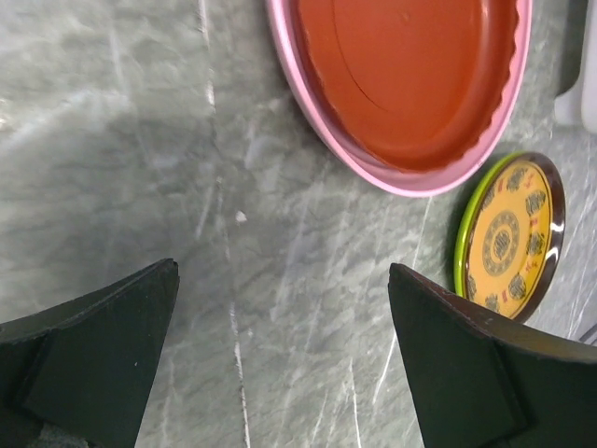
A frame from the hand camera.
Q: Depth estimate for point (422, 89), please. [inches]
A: The range from the camera to point (422, 89) is 8.8in.
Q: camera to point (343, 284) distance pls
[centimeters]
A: The range from the camera to point (343, 284) is 22.1cm.
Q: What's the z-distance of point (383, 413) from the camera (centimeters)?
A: Seen from the camera, point (383, 413) lies at a depth of 26.7cm.
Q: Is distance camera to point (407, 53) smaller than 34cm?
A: yes
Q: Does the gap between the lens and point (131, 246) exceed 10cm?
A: yes
